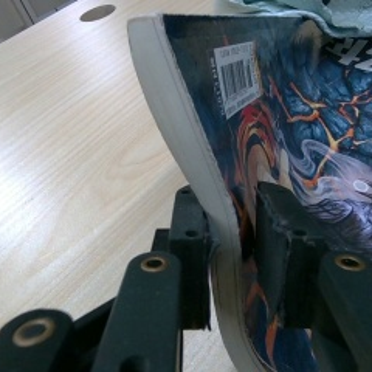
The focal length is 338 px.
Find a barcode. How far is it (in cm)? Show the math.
Position in the image: (236, 76)
Edge pixels: (232, 45), (242, 108)
Size in pixels = √((242 − 232)² + (108 − 45)²) = 64 px
True size ≈ 1.9 cm
Depth = focal length × true size / size in pixels = 338 × 1.9 / 64 = 10.0 cm
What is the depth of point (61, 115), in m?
0.292
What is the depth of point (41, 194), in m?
0.229
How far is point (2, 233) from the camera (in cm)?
21.2
